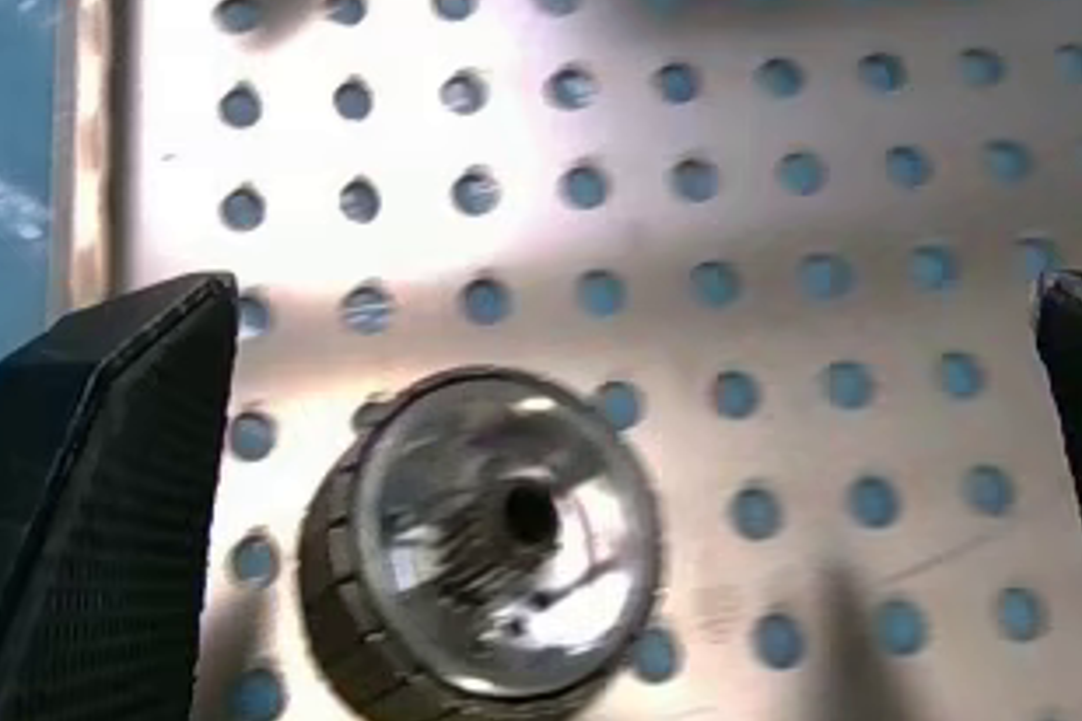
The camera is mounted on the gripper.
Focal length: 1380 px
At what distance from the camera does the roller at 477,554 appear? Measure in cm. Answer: 13.0 cm from the camera.
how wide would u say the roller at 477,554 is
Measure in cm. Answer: Approximately 3.3 cm.
